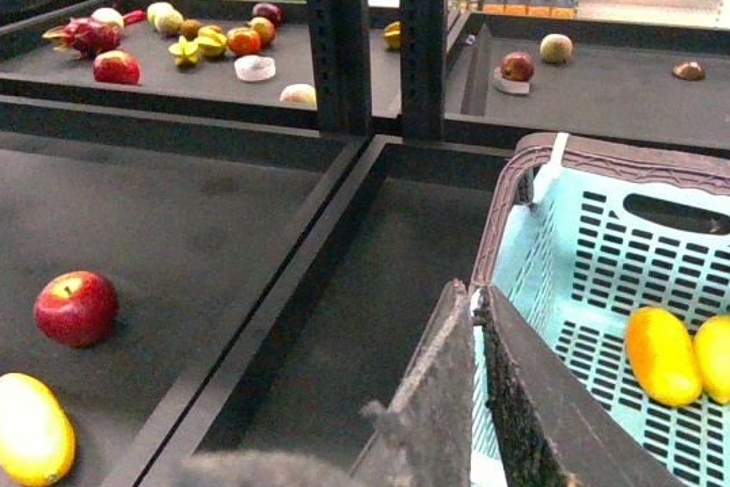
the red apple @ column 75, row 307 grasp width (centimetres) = 8.3
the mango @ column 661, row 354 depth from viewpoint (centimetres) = 53.7
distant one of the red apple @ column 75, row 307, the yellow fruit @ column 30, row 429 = red apple
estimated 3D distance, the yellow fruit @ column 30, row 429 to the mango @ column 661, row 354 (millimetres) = 600
